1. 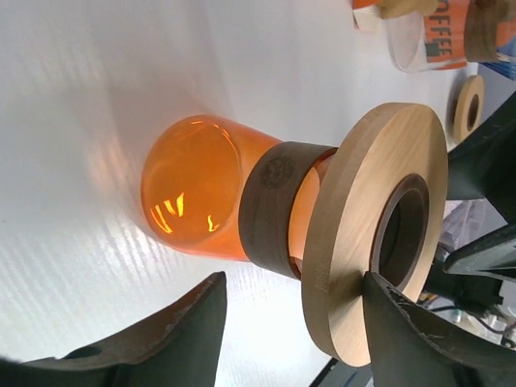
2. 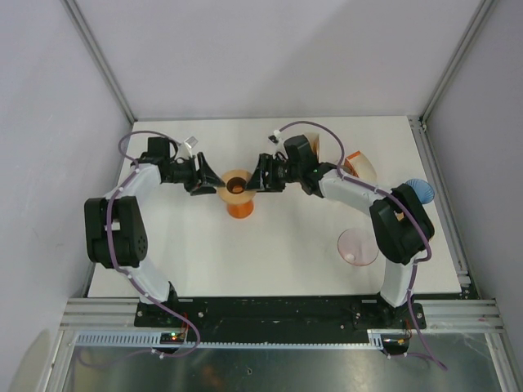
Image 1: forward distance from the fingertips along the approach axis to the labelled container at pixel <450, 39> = 31.4 centimeters
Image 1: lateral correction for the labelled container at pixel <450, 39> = right
